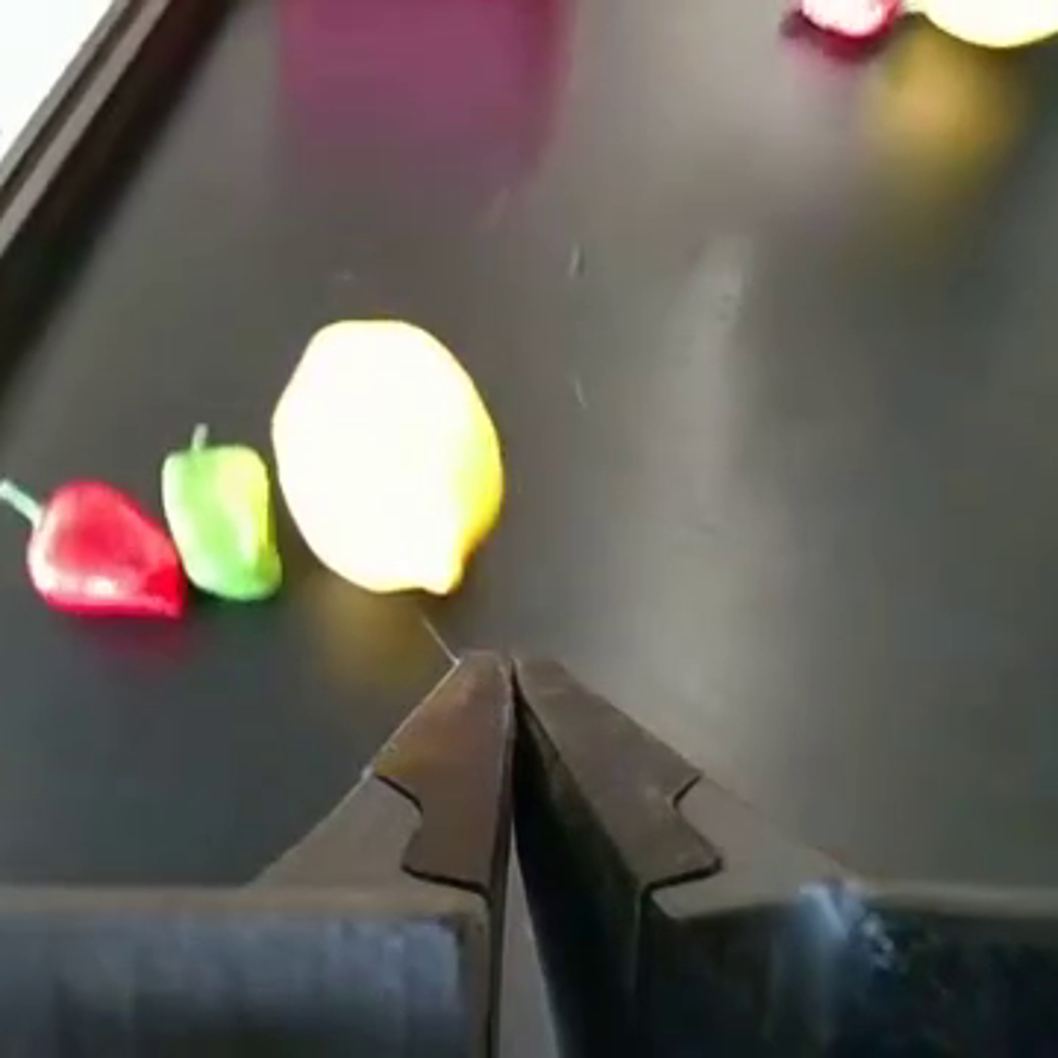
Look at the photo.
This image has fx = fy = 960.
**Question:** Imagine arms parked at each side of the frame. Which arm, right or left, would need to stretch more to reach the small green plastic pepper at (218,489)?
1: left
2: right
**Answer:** 2

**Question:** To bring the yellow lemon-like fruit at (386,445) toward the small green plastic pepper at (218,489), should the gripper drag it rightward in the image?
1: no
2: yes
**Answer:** 1

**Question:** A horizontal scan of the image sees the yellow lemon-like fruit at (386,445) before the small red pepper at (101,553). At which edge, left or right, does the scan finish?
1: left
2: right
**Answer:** 1

